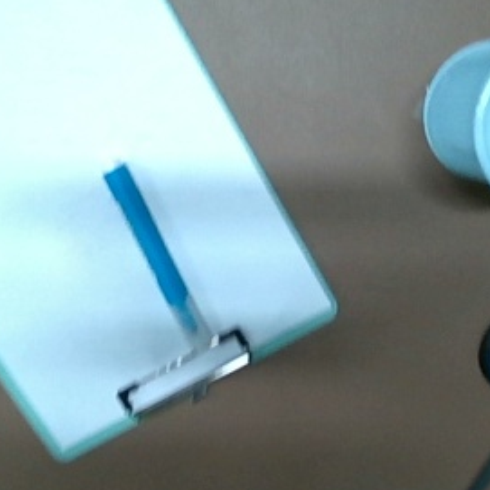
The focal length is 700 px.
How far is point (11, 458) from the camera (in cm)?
49.2
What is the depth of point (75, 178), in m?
0.439
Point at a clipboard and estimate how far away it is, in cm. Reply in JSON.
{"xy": [33, 64], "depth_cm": 42.2}
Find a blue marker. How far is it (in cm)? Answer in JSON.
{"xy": [122, 185], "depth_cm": 42.6}
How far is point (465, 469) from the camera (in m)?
0.488
